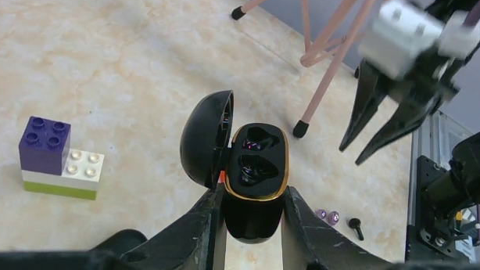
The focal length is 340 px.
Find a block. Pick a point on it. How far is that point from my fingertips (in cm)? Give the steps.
Where the fingertips would meet: pixel (252, 195), depth ≈ 14.9 cm
Block: pixel (45, 138), depth ≈ 28.0 cm
Ahead = object depth - fingertip depth = 28.0 - 14.9 = 13.1 cm
Right of the fingertips ≈ -17.3 cm
Down from the fingertips ≈ -2.9 cm
Distance = √(ahead² + right² + down²) = √(13.1² + (-17.3)² + (-2.9)²) = 21.9 cm
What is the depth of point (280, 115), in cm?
54.8
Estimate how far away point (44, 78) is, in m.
0.40
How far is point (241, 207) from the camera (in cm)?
11.5
